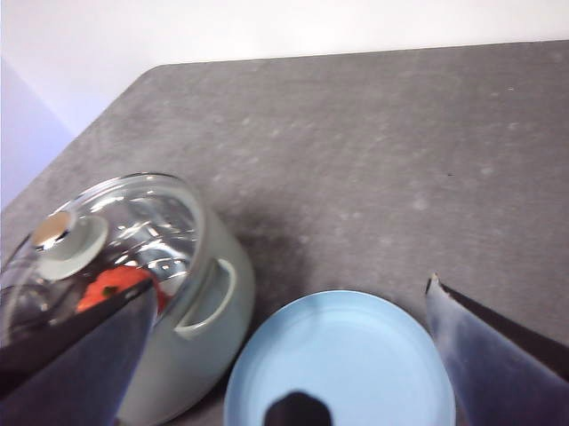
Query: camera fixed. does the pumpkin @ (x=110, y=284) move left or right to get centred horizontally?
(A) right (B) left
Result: (A)
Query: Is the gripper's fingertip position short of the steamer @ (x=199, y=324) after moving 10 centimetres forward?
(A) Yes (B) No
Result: (A)
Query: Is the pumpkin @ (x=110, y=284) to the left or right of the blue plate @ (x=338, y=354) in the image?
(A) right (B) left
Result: (B)
